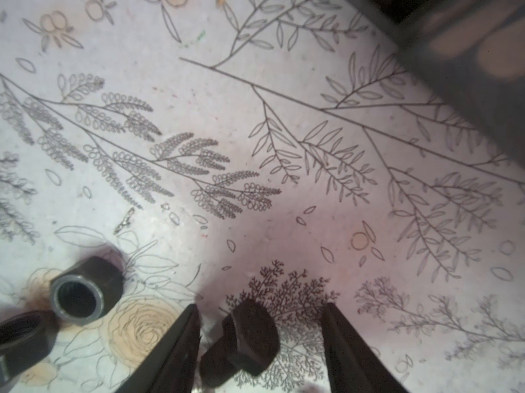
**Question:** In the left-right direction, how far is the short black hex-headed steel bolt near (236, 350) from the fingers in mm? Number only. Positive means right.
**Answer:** -9

